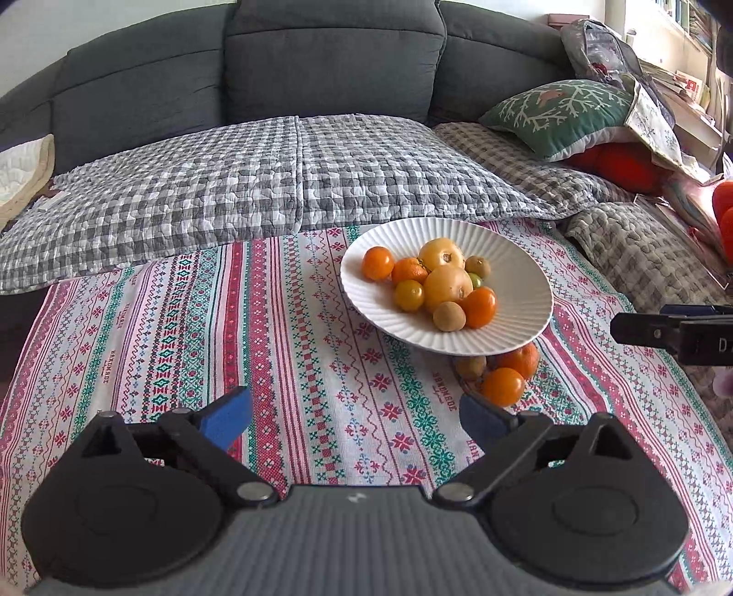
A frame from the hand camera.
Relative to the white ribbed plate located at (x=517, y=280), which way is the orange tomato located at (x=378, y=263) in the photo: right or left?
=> left
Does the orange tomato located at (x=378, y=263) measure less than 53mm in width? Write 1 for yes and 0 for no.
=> 1
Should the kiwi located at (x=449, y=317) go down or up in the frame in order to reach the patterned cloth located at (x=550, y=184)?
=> up
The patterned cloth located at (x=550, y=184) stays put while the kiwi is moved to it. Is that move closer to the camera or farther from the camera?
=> farther
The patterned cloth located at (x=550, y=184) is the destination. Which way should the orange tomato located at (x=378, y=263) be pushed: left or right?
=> right
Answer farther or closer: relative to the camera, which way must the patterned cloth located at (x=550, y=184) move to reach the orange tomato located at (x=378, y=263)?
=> closer
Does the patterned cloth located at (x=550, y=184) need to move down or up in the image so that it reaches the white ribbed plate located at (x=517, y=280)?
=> down
